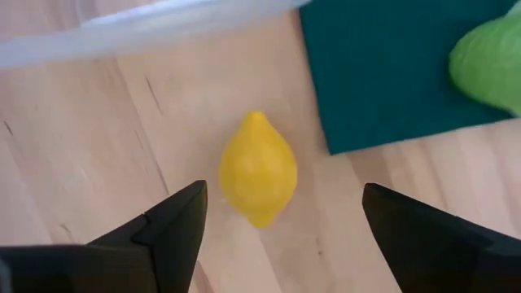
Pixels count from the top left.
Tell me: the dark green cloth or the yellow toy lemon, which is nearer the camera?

The yellow toy lemon

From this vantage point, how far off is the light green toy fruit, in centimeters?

13.8 centimeters

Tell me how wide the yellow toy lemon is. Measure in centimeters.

4.5 centimeters

